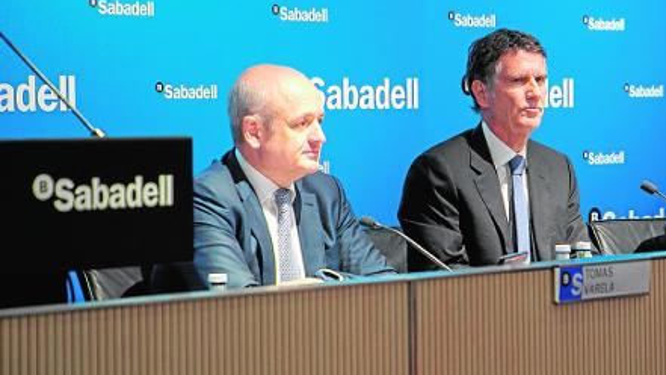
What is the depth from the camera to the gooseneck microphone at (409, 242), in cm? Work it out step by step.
Edge pixels: (362, 218), (453, 269)
Actual span parallel to the image plane: about 24.9 cm
Span in the image = sqrt((453 - 362)^2 + (269 - 218)^2) = 104 px
Focal length: about 1340 px
Depth = focal length * actual span / span in the image = 1340 * 24.9 / 104 = 320.8 cm
